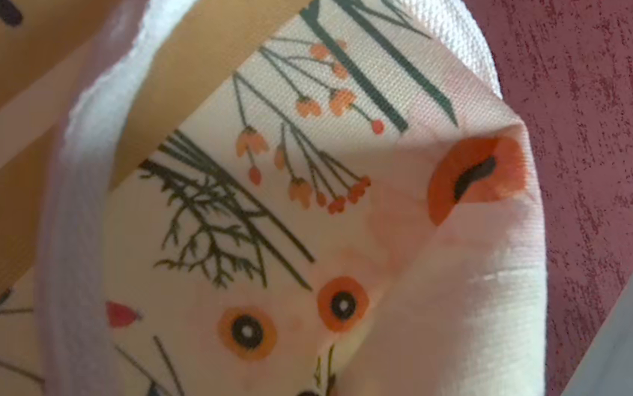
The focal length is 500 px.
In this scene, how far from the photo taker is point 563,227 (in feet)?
2.687

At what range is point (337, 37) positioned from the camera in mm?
122

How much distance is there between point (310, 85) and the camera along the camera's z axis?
0.399 ft

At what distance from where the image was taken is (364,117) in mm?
123

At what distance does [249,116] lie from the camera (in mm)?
119

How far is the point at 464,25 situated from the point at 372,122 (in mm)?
40

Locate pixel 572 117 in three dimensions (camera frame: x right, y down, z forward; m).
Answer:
(0.416, -0.124, 0.795)

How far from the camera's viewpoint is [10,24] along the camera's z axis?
0.105m

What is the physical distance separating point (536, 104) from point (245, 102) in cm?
81.0

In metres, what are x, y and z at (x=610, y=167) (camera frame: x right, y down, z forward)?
(0.462, -0.046, 0.775)

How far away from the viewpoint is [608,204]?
0.782m

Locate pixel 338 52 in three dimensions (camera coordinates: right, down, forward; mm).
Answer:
(6, -34, 122)

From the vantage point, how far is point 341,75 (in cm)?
12.2

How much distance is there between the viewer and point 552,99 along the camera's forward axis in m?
0.807
